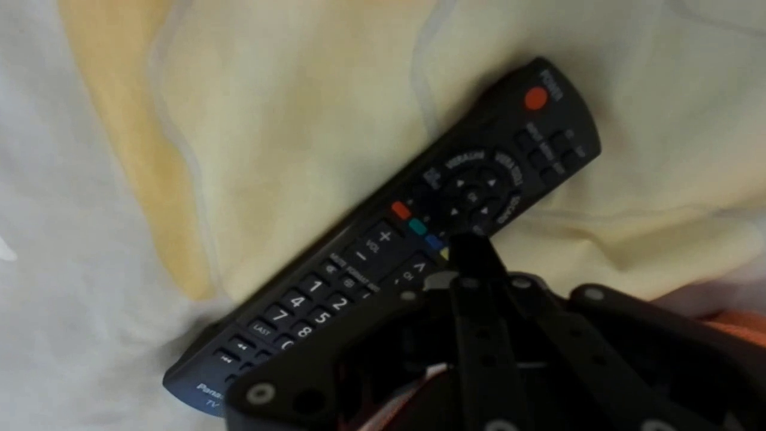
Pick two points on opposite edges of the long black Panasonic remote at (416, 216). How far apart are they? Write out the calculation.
Real size ≈ 20.9 cm
Edges: (177, 396), (579, 95)
Size in pixels = √((579 - 177)² + (396 - 95)²) = 502 px
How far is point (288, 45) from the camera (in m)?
0.14
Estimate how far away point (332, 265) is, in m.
0.17
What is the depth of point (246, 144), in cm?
15.4
